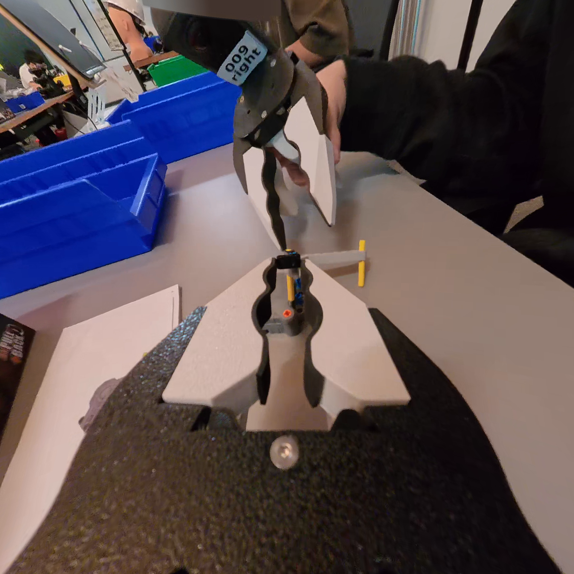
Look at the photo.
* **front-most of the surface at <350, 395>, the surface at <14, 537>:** the surface at <350, 395>
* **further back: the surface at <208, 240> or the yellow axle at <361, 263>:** the surface at <208, 240>
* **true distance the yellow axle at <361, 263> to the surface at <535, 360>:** 0.13 metres
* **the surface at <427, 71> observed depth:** 0.24 metres
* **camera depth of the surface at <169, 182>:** 0.45 metres
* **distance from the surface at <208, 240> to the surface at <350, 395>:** 0.28 metres
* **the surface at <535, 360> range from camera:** 0.15 metres
